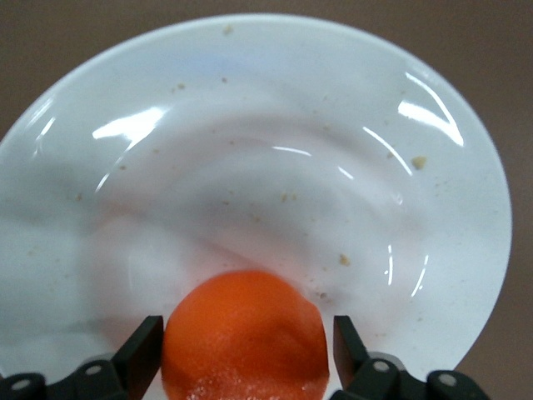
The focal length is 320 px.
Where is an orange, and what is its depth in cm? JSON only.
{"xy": [245, 339], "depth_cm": 11.9}
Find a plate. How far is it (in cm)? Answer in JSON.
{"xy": [289, 146], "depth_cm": 14.1}
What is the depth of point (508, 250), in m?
0.147
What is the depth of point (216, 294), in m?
0.134
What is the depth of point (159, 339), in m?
0.145
